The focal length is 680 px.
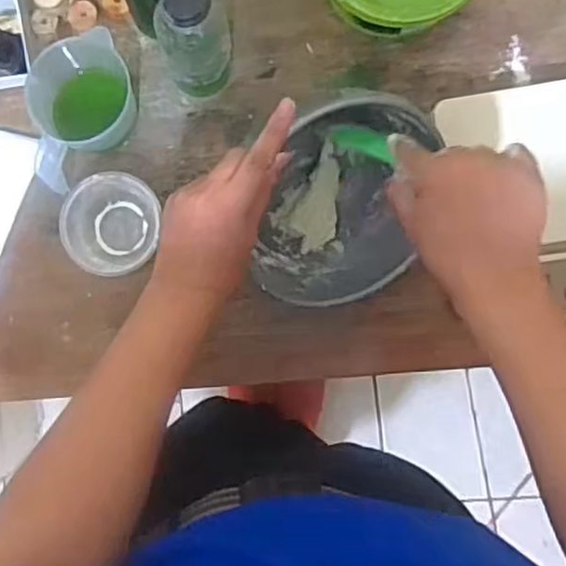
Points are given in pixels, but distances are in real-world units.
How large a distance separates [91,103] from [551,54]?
0.476 m

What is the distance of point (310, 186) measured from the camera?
0.684 m

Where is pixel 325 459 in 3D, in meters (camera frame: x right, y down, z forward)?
(0.066, 0.312, 1.294)

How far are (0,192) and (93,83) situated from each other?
158 mm

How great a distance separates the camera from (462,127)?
0.682m

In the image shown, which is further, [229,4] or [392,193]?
[229,4]

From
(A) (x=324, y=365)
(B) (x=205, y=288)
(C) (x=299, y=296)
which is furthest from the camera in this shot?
(A) (x=324, y=365)

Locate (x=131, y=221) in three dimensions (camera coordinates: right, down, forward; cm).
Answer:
(-16.5, -6.7, 71.3)

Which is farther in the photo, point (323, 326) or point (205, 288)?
point (323, 326)

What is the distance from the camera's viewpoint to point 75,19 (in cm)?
69.2

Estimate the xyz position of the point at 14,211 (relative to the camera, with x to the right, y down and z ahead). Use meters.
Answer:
(-0.295, -0.079, 0.705)

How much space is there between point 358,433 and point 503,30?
0.904m

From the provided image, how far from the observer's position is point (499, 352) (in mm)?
491

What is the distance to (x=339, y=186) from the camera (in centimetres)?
69.4

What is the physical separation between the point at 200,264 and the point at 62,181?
22.6 centimetres

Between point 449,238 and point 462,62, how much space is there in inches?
11.73

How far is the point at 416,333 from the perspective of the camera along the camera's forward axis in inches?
28.38

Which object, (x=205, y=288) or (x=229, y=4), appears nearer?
(x=205, y=288)

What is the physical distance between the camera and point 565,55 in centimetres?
73.8

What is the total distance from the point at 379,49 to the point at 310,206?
191 mm

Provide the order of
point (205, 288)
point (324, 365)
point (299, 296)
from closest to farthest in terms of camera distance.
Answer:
point (205, 288), point (299, 296), point (324, 365)

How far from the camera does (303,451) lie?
1297 millimetres

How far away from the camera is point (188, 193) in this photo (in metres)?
0.519
